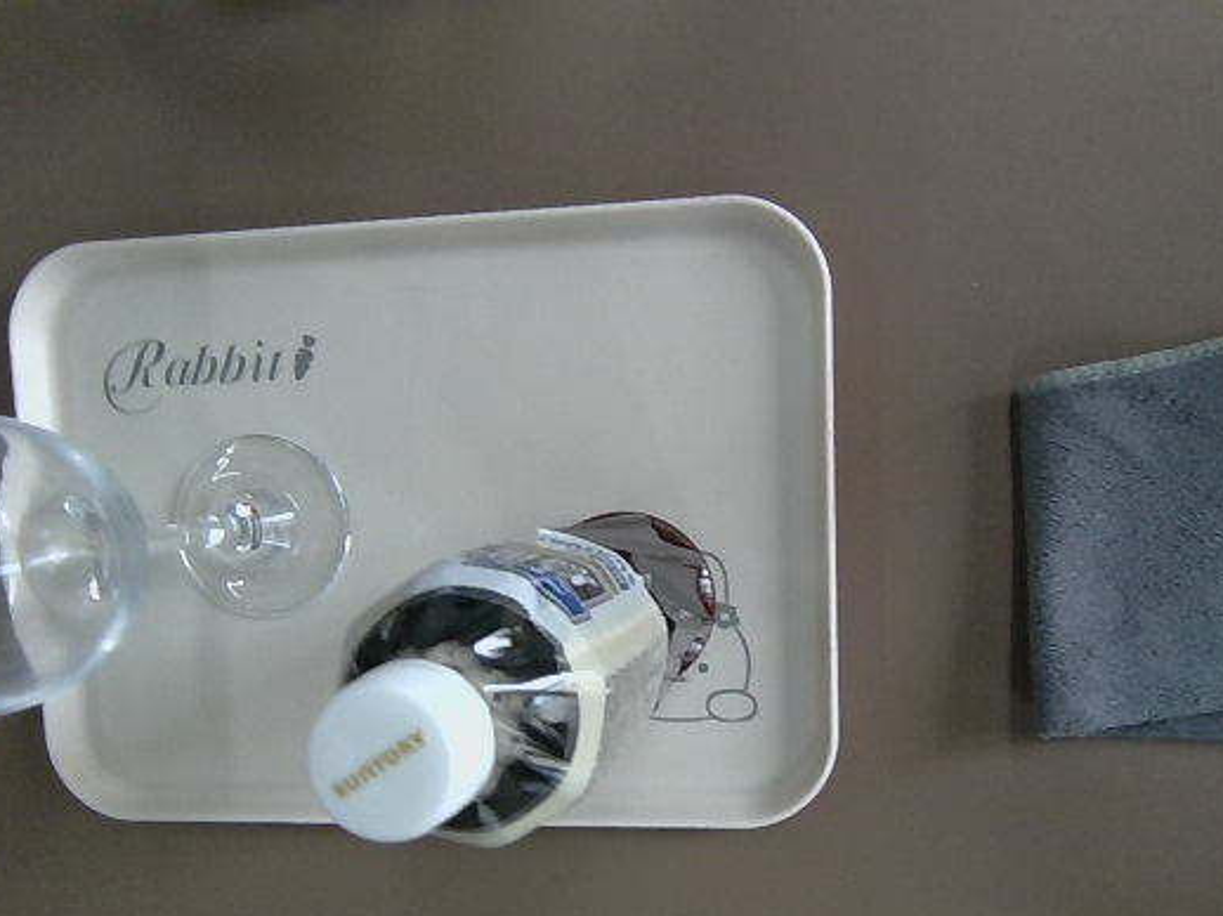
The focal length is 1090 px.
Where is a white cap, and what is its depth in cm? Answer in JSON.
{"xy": [400, 742], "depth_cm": 20.6}
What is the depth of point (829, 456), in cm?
37.7
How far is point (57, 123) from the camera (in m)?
0.408
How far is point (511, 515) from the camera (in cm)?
39.6
